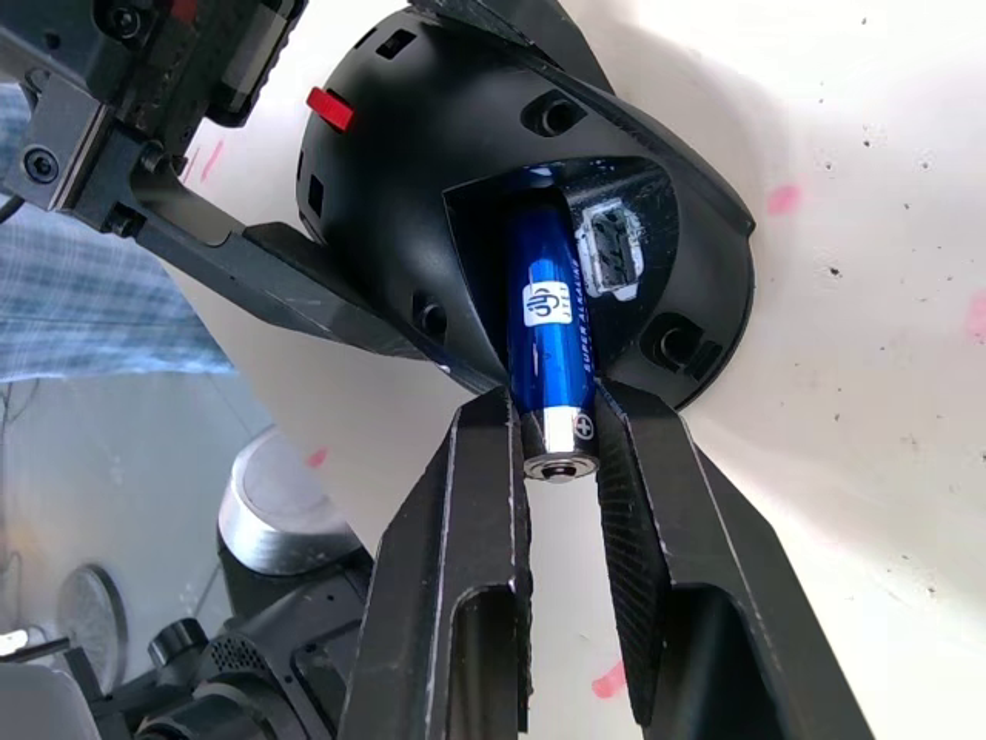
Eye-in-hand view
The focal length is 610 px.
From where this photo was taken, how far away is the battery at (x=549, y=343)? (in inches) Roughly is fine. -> That's 4 inches.
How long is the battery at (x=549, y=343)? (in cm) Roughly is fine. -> I make the battery at (x=549, y=343) about 5 centimetres.
